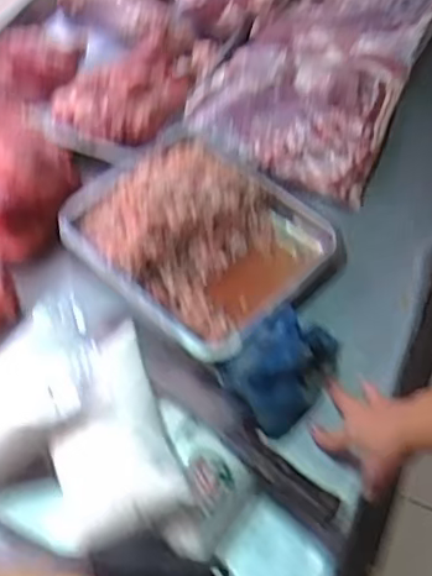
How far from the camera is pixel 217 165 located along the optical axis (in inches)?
38.54

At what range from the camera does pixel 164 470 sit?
0.690 meters

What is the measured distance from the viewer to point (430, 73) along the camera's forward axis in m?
1.106

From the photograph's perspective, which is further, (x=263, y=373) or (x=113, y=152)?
(x=113, y=152)

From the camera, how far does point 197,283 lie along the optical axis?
92.6cm

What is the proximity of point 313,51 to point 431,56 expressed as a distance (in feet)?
0.623

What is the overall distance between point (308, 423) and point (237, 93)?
0.512 metres

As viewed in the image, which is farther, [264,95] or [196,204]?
[264,95]

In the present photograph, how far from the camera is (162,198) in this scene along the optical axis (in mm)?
906

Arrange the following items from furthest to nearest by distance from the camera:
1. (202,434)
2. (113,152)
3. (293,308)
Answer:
(113,152), (293,308), (202,434)

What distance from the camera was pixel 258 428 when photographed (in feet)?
2.594

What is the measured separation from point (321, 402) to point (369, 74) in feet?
1.743

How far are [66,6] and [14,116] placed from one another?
30.3 centimetres

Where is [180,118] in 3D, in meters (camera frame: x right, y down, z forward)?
(-0.053, -0.249, 1.032)

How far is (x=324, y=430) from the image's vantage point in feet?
2.623

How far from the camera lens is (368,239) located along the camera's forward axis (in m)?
0.956

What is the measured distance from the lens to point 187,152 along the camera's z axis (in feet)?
3.175

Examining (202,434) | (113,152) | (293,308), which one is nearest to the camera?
(202,434)

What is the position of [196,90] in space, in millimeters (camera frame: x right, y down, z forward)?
(-30, -298, 1060)

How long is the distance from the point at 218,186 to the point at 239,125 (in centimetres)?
14.5

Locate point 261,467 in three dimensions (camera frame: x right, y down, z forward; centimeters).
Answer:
(4.6, 17.8, 71.7)

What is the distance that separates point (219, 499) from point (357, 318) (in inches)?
11.55

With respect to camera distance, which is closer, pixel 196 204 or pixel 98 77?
pixel 196 204
